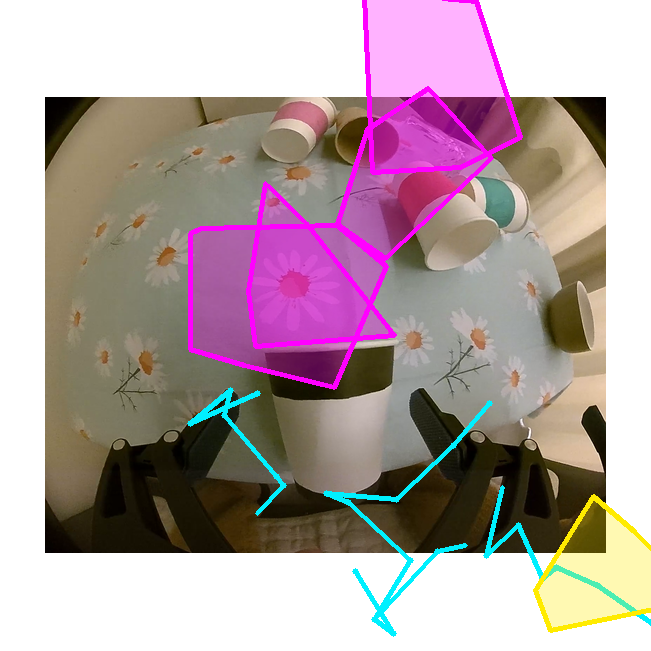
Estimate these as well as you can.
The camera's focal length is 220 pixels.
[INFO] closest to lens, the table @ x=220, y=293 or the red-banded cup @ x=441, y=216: the red-banded cup
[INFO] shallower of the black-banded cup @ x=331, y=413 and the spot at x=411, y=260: the black-banded cup @ x=331, y=413
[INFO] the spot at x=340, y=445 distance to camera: 0.089 m
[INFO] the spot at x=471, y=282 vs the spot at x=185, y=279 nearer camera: the spot at x=185, y=279
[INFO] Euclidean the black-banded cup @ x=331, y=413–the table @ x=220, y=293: 0.128 m
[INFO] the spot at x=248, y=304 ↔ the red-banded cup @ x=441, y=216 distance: 0.158 m
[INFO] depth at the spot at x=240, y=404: 0.144 m
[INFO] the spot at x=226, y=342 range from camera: 0.150 m
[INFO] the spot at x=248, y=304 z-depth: 0.157 m
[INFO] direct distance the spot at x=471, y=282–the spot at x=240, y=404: 0.234 m
